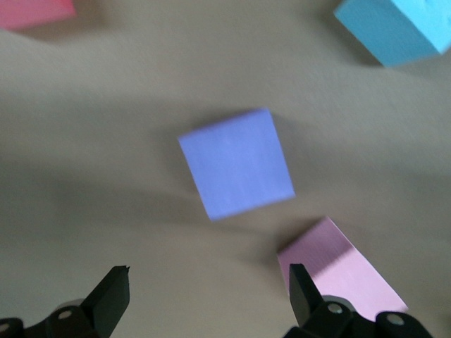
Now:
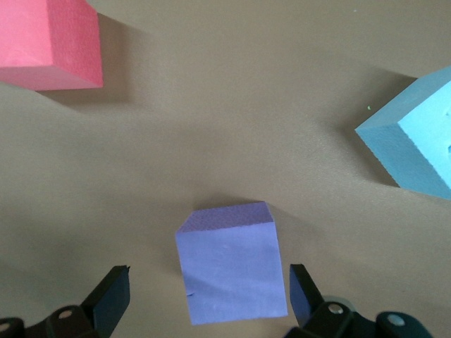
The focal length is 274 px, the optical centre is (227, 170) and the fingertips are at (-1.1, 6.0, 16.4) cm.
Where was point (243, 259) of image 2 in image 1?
[245, 150]
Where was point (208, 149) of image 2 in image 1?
[194, 62]
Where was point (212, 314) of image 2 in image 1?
[225, 203]
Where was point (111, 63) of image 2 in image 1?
out of view
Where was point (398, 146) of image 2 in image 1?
[377, 14]
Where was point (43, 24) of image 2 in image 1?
out of view
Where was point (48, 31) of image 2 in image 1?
out of view
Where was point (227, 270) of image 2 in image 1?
[233, 162]
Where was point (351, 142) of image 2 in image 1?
[331, 28]
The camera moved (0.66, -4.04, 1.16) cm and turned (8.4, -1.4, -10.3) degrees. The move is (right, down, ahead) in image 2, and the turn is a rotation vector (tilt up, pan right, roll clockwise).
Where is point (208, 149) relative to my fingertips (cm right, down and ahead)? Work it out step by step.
Same point in image 1: (194, 62)
Lens distortion: small
With the camera's turn undone = (194, 62) rotated by (-8.4, 1.4, 10.3) degrees = (217, 103)
Parallax in y = 103 − 149 = -46 px
Pixels from centre = 103 − 170 = -67 px
Depth = (focal length × move down − pixels from centre × move ahead) / parallax = (274 × (-4.04) − (-67) × 1.16) / (-46) = (-1106.96 − (-77.72)) / (-46) = -1029.24 / (-46) = 22.4 cm
Right of the camera = (x − centre x) × depth / focal length = (208 − 227) × 22.4 / 274 = -1.6 cm
Down from the camera = (y − centre y) × depth / focal length = (149 − 170) × 22.4 / 274 = -1.7 cm
Offset = (right, down, depth) − fingertips = (-1.6, -1.7, 22.4) − (-1.1, 6.0, 16.4) = (-0.5, -7.7, 6.0) cm
Would closing now pinch that exact spot? no
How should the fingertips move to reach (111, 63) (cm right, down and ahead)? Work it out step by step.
Same point in image 1: out of view, so can't triangulate
Estimated depth ≈ 21.5 cm
Right of the camera = (x − centre x) × depth / focal length = (111 − 227) × 21.5 / 274 = -9.1 cm
Down from the camera = (y − centre y) × depth / focal length = (63 − 170) × 21.5 / 274 = -8.4 cm
Offset = (right, down, depth) − fingertips = (-9.1, -8.4, 21.5) − (-1.1, 6.0, 16.4) = (-8.0, -14.4, 5.1) cm
Would closing now pinch that exact spot? no
